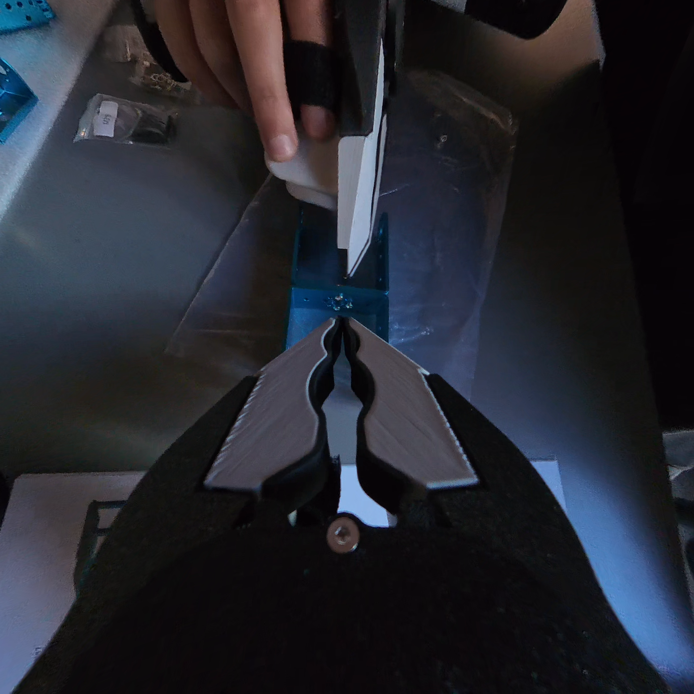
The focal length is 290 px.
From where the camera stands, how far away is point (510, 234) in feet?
0.74

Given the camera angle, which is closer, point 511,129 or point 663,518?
point 663,518

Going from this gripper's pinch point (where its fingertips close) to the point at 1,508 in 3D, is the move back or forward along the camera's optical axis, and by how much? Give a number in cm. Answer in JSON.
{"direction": "back", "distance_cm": 1.9}

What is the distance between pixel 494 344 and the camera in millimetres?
196

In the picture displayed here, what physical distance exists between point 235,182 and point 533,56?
1.115ft

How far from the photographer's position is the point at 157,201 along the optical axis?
191 mm

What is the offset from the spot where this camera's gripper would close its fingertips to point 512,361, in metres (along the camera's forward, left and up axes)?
(0.041, -0.110, -0.024)

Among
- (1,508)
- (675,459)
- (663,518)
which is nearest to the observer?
(1,508)

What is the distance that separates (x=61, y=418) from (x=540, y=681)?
203mm

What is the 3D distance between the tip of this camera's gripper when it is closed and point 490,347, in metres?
0.11

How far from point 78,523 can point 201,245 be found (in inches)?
6.26

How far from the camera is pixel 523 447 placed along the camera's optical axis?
6.99 inches

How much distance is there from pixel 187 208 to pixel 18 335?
0.12 meters

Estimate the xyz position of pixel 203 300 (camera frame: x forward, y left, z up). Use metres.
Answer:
(0.176, 0.087, 0.028)

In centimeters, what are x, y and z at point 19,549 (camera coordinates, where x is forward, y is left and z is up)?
(13.0, 14.6, -9.0)

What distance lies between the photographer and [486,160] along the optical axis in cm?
24.6

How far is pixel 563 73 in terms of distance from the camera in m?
0.30

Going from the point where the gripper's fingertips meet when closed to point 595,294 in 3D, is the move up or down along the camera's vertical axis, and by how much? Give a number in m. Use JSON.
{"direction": "up", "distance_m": 0.025}

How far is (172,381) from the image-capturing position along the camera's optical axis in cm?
16.1

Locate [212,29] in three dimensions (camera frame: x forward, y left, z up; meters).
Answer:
(0.134, 0.062, 0.146)

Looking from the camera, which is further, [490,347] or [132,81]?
[132,81]

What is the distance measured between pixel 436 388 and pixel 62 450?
181 mm

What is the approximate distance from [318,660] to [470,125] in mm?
339

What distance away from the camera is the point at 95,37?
0.729 ft

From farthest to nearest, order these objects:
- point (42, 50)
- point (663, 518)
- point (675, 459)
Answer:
point (675, 459), point (42, 50), point (663, 518)

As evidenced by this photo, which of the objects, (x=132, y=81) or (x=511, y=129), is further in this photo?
(x=511, y=129)

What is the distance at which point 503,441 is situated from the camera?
0.07 meters
